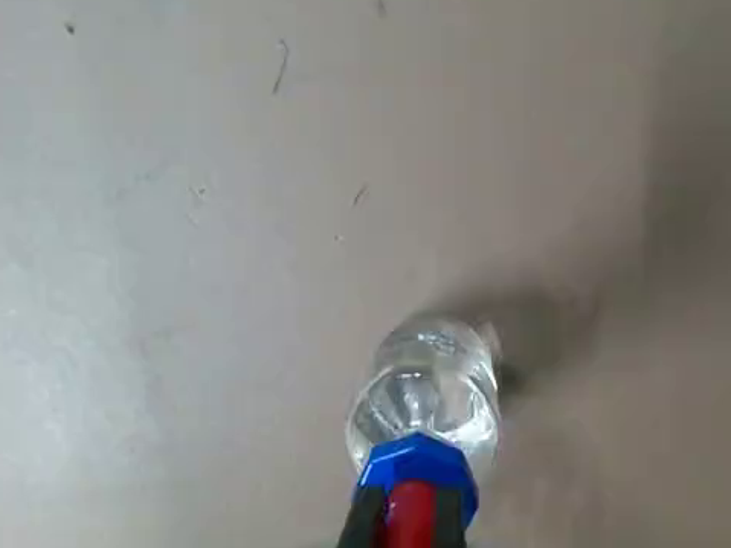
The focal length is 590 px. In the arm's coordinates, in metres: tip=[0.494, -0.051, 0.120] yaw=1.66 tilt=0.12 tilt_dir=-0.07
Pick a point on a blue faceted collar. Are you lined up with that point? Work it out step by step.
Blue faceted collar: at (420, 463)
Spot straight below the gripper: (412, 516)
Gap right in the picture ≈ 0.002 m
Gap up in the picture ≈ 0.010 m
Picture right, in the arm's axes = (cos(yaw), sin(yaw)) = (cos(1.66), sin(1.66)) = (-0.089, 0.996)
Picture up, in the arm's axes = (-sin(yaw), cos(yaw)) = (-0.996, -0.089)
Move = gap right * picture right + gap up * picture up = 0.002 * (-0.089, 0.996) + 0.010 * (-0.996, -0.089) = (-0.010, 0.001) m
New position = tip + move = (0.494, -0.051) + (-0.010, 0.001) = (0.484, -0.050) m
Distance to move = sqrt((-0.010)^2 + 0.001^2) = 0.010 m
Lined up (within 0.02 m)? 0.010 < 0.02, so yes
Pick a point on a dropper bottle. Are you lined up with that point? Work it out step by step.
Dropper bottle: at (428, 391)
Spot straight below the gripper: (412, 516)
Gap right in the picture ≈ 0.002 m
Gap up in the picture ≈ 0.013 m
Picture right, in the arm's axes = (cos(yaw), sin(yaw)) = (cos(1.66), sin(1.66)) = (-0.089, 0.996)
Picture up, in the arm's axes = (-sin(yaw), cos(yaw)) = (-0.996, -0.089)
Move = gap right * picture right + gap up * picture up = 0.002 * (-0.089, 0.996) + 0.013 * (-0.996, -0.089) = (-0.013, 0.001) m
New position = tip + move = (0.494, -0.051) + (-0.013, 0.001) = (0.481, -0.050) m
Distance to move = sqrt((-0.013)^2 + 0.001^2) = 0.013 m
Lined up (within 0.02 m)? 0.013 < 0.02, so yes
